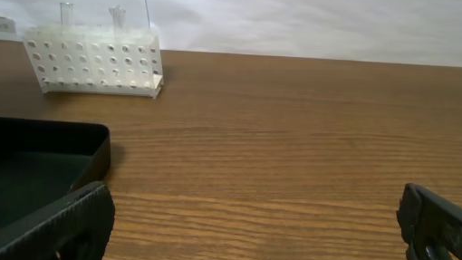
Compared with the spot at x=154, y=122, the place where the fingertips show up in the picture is lower.
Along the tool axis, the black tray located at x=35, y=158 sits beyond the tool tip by 19.2 cm.
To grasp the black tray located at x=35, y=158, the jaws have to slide left.
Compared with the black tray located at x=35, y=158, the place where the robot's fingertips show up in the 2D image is lower.
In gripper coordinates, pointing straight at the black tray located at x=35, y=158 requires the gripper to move down.
